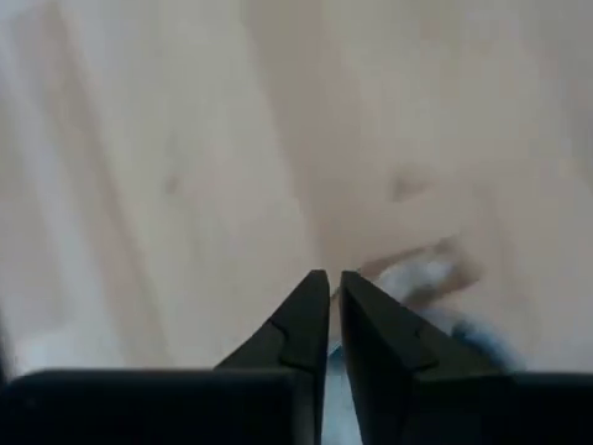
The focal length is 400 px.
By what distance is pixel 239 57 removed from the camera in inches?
8.49

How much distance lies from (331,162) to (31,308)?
190 millimetres

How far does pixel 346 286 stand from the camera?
97mm

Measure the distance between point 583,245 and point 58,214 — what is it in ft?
0.918

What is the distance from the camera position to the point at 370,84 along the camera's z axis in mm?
208

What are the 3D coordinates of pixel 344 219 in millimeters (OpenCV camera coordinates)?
(25, -2, 209)

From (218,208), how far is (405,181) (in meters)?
0.100

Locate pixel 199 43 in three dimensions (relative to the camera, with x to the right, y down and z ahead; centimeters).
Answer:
(-5.3, -9.7, 21.8)

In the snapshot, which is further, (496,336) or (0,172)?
(0,172)

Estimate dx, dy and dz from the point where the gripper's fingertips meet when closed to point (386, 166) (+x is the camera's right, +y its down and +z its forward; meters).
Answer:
(0.035, -0.047, 0.098)

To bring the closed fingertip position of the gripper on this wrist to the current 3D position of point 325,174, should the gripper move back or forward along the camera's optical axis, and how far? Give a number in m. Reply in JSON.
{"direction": "forward", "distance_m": 0.101}

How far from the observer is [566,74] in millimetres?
198

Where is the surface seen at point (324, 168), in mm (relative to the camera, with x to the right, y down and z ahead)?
(15, -28, 211)

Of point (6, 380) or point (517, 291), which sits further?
point (6, 380)

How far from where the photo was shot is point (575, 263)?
0.197 meters

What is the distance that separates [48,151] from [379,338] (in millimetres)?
230

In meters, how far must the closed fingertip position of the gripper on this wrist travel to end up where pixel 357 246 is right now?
0.102

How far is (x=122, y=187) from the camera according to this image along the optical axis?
0.223m

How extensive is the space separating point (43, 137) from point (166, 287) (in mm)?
112

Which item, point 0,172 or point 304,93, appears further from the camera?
point 0,172

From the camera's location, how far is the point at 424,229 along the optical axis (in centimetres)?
20.5

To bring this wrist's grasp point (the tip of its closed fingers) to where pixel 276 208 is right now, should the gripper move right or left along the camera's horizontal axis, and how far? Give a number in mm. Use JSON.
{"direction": "left", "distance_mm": 22}

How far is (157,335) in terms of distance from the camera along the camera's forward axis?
0.724ft

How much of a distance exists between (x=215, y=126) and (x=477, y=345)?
0.178 m

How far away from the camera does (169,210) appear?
8.65 inches
